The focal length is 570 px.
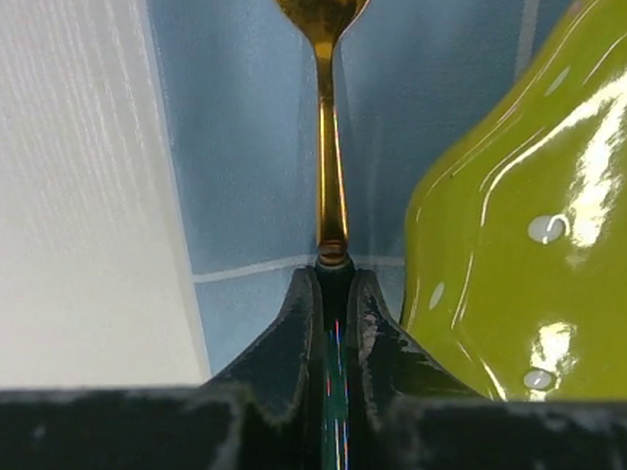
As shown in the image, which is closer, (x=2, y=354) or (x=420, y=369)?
(x=420, y=369)

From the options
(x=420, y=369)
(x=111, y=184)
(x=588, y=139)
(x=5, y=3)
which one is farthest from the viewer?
(x=111, y=184)

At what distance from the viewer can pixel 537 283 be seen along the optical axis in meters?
0.137

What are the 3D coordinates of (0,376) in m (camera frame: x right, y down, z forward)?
(-0.115, 0.052, 0.216)

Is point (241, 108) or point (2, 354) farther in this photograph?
point (2, 354)

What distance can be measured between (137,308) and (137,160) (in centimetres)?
5.4

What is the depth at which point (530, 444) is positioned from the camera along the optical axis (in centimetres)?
3.2

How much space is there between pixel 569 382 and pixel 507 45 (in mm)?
94

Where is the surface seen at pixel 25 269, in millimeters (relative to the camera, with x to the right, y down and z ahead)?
(-90, 11, 182)

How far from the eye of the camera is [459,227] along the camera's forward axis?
0.126 m

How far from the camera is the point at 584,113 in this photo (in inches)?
4.33

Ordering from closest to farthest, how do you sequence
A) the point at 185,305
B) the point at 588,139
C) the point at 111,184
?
the point at 588,139 < the point at 111,184 < the point at 185,305

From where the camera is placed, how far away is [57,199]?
6.45 inches

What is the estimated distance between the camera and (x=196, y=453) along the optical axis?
36mm

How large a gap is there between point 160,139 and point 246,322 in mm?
61

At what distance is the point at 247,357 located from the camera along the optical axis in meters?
0.092

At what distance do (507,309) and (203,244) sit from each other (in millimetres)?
84

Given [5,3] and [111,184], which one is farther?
[111,184]

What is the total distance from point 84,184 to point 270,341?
88mm

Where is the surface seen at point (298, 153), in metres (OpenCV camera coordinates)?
(-0.004, -0.020, 0.139)

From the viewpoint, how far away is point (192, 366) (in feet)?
0.635

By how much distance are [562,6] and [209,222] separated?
0.331 ft

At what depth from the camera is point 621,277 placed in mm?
132
